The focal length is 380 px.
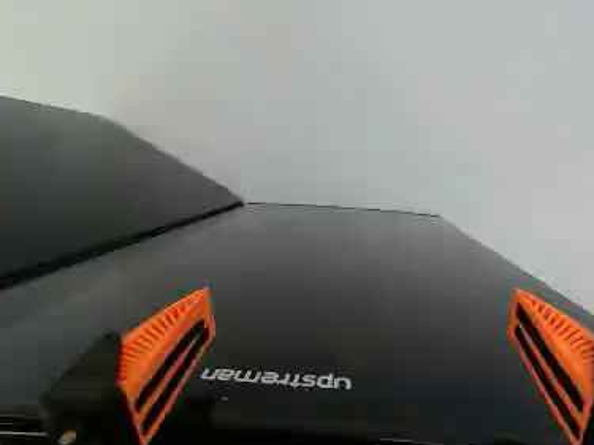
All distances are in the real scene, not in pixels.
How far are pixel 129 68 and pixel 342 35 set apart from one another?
502mm

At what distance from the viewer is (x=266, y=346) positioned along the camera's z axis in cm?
20.9

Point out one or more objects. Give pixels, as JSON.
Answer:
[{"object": "glossy black panel", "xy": [342, 281]}]

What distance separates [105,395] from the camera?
0.389 ft

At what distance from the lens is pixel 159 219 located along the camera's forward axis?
0.575 metres

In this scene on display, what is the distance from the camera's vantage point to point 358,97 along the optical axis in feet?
2.833

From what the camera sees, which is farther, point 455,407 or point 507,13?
point 507,13

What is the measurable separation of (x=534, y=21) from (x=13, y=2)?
1.199 metres

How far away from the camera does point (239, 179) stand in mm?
940

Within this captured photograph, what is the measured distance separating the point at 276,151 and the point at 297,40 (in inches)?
10.06

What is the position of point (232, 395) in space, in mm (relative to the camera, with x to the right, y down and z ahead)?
(-26, 72, 166)

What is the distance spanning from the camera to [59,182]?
52.4 cm

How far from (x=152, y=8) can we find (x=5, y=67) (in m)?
0.385

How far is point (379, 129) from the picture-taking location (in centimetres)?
86.7

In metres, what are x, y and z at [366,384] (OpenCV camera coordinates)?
(0.032, 0.074, 0.171)

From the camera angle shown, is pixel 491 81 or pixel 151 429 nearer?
pixel 151 429

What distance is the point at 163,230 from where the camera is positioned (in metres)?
0.551

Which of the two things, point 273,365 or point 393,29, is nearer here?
point 273,365
